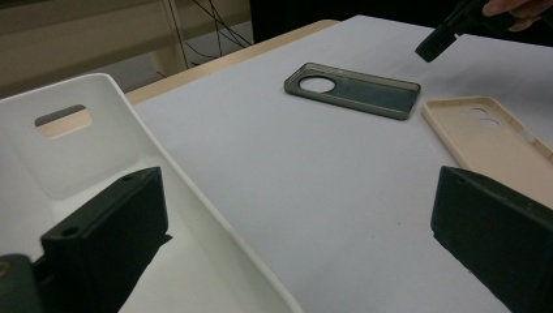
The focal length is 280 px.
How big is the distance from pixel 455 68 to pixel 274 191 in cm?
35.0

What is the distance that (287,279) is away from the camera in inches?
7.64

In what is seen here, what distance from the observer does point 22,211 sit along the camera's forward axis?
0.729 feet

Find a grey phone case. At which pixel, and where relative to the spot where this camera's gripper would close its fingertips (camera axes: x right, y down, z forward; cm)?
[355, 90], offset (9.7, -9.6, 26.6)

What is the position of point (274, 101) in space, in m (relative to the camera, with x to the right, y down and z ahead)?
(-0.002, -0.075, 0.383)

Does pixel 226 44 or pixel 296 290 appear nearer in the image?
pixel 296 290

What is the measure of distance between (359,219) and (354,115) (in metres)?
0.156

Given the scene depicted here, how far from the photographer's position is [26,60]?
1.268 meters

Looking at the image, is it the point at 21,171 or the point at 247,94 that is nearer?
the point at 21,171

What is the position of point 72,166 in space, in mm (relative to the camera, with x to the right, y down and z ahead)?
(-192, 9, 264)

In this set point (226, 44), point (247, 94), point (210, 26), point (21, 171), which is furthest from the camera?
point (226, 44)

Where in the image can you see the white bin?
(215,235)

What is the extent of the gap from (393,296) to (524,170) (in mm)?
186

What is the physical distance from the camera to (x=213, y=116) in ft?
1.186

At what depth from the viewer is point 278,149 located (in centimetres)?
30.4

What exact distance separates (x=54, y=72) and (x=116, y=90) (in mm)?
1523

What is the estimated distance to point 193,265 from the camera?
0.208 m

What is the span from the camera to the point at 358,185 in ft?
0.842

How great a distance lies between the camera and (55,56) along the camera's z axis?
1.325 m

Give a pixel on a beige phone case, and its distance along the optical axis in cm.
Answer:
[496, 140], 29.0 cm
